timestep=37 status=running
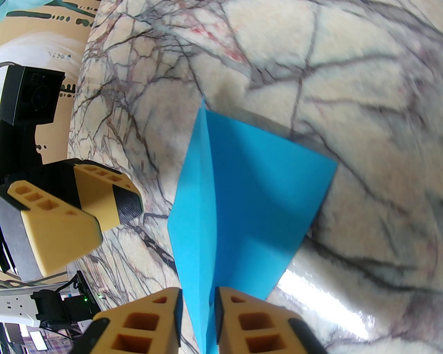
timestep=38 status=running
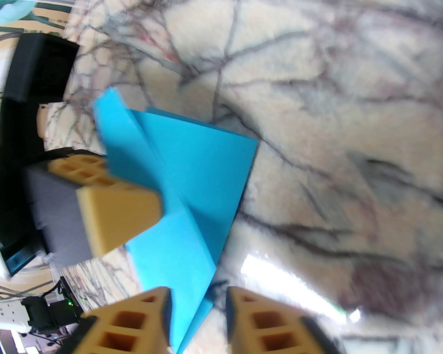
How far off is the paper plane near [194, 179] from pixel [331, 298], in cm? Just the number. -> 8.9
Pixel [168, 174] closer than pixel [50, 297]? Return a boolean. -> true
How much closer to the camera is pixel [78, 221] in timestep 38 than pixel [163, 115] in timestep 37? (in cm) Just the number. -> 9.1
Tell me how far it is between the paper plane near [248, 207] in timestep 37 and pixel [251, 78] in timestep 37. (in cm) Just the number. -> 7.1
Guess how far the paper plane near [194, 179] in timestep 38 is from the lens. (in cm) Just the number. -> 10.9
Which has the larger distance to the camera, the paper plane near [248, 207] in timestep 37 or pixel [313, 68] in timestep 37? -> paper plane near [248, 207] in timestep 37
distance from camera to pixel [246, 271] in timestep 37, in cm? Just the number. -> 11.8
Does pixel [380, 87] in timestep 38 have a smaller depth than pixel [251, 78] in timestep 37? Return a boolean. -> true
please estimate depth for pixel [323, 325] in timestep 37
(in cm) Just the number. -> 8.9
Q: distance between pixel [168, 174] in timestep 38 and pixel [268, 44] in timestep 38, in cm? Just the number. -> 8.3
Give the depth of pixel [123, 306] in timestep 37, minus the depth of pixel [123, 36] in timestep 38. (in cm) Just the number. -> -12.4
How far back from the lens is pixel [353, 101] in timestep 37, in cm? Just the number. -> 8.1
